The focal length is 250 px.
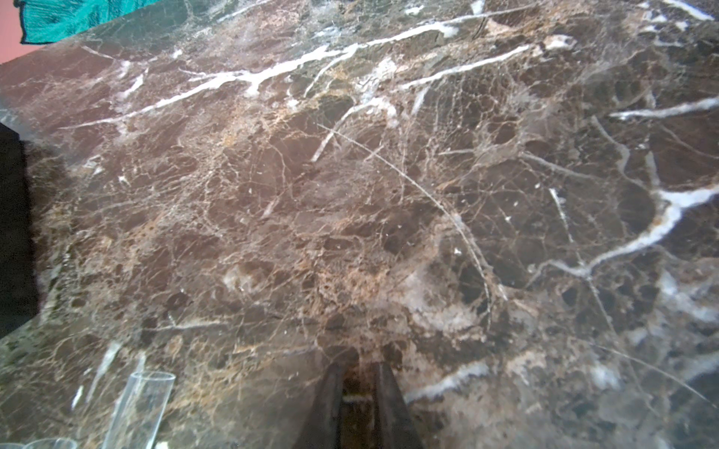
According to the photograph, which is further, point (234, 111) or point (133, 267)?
point (234, 111)

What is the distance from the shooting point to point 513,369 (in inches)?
3.74

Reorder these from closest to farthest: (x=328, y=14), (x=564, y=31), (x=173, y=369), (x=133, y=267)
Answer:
(x=173, y=369) → (x=133, y=267) → (x=564, y=31) → (x=328, y=14)

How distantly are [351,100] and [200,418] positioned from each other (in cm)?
16.7

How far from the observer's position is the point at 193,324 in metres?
0.117

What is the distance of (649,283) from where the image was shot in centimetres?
10.0

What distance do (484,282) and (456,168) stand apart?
2.15 inches

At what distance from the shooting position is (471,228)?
11.7cm

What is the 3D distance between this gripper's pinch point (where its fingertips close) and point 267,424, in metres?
0.041

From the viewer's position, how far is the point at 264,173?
0.471ft

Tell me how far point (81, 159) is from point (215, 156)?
0.099 meters

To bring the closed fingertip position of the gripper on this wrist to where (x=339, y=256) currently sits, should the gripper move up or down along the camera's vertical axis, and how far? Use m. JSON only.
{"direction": "up", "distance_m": 0.039}

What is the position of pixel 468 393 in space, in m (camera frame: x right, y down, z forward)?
(0.042, 0.057, 0.094)

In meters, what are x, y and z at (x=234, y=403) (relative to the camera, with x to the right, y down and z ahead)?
(-0.050, 0.066, 0.103)

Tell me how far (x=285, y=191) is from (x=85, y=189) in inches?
5.21

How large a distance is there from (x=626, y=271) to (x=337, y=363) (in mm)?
123

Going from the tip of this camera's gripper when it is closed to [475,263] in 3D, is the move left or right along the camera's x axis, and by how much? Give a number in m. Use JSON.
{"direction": "right", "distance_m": 0.052}

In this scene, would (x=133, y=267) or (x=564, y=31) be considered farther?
(x=564, y=31)

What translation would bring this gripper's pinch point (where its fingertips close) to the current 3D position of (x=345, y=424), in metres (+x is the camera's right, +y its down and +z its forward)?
(-0.005, 0.018, 0.000)

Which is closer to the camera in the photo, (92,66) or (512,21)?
(512,21)

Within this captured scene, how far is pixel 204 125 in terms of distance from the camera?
0.164 meters

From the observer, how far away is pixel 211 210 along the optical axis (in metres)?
0.139

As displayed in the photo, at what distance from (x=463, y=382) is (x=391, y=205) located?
3.00 inches

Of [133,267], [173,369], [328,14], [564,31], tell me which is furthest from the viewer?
[328,14]

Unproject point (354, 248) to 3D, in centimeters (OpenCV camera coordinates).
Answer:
(-0.1, 0.8, 12.0)

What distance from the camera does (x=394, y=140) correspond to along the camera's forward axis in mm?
140

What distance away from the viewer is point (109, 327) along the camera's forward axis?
0.400ft
